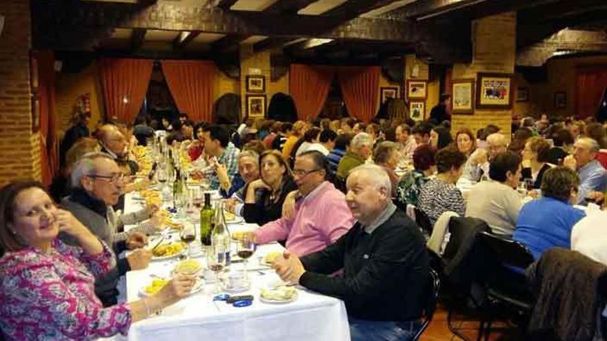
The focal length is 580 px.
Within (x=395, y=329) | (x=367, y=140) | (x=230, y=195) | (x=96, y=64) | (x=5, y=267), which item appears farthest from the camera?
(x=96, y=64)

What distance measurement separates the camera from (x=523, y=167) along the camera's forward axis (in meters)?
6.01

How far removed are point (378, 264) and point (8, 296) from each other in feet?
4.44

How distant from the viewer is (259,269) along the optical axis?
277 cm

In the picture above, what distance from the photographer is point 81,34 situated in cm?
729

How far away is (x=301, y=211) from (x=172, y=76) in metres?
11.9

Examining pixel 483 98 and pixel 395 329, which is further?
pixel 483 98

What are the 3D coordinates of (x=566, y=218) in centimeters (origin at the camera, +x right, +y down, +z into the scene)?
(150, 28, 333)

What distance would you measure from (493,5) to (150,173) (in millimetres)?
4759

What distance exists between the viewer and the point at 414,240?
2461mm

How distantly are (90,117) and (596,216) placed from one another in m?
13.0

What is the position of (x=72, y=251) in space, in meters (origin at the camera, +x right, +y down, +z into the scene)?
(-0.98, 0.34, 2.48)

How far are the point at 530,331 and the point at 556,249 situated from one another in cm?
43

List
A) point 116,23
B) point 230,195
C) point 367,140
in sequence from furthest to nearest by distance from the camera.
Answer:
point 116,23, point 367,140, point 230,195

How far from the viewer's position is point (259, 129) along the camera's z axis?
432 inches

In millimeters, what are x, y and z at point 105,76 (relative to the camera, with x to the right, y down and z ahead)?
(-4701, -2248, 13867)

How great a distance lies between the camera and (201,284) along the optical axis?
2.48 meters

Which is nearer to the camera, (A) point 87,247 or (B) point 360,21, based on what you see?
(A) point 87,247

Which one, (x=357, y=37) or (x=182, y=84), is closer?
(x=357, y=37)

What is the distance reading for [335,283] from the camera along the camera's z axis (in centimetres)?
238

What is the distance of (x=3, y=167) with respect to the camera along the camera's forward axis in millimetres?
6484

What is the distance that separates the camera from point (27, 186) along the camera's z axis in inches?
79.1

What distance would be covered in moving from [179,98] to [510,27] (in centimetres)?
871
